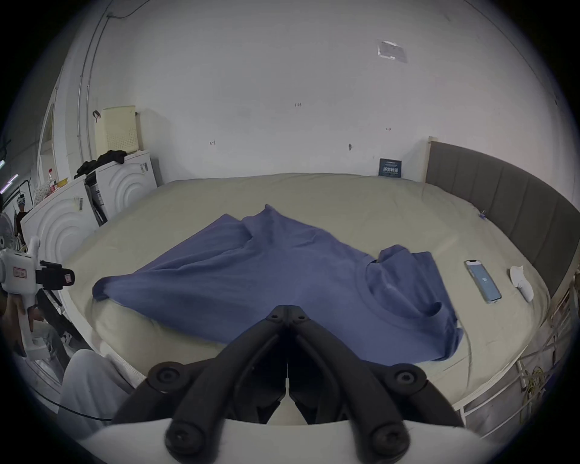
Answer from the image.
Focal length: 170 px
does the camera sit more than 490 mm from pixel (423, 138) yes
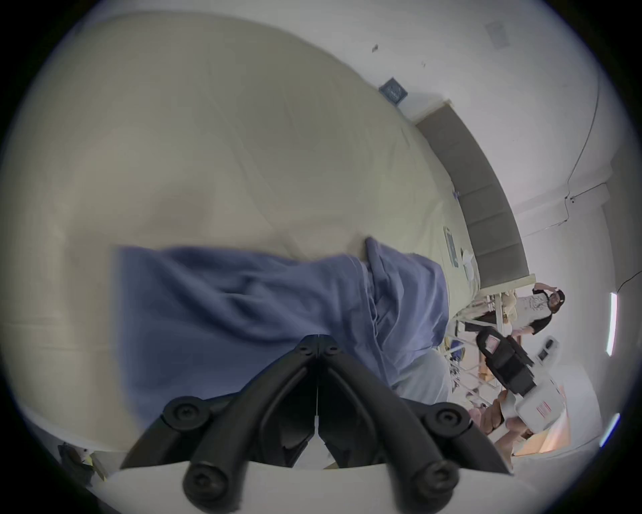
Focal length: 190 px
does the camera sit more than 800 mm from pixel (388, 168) no
